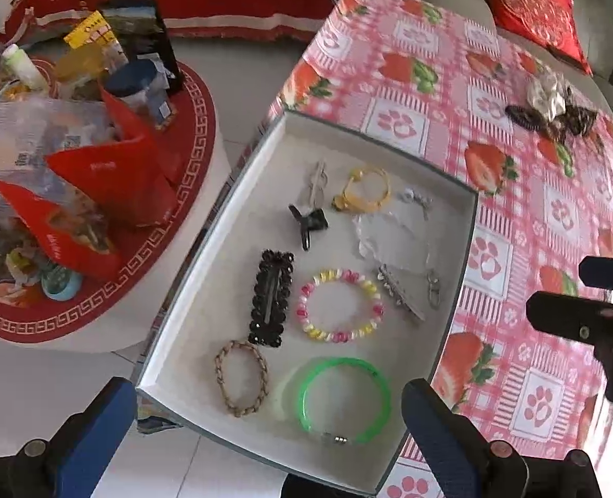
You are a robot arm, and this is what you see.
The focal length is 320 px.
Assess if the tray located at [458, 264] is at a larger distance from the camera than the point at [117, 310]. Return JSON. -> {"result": false}
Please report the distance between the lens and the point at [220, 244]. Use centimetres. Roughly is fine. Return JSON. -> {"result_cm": 27}
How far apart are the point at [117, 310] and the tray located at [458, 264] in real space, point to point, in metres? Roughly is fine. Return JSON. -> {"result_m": 0.51}
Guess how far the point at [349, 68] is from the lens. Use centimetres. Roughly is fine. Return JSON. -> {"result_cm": 38}
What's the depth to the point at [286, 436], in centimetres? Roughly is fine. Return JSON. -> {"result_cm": 22}
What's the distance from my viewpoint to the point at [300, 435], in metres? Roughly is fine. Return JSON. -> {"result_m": 0.22}
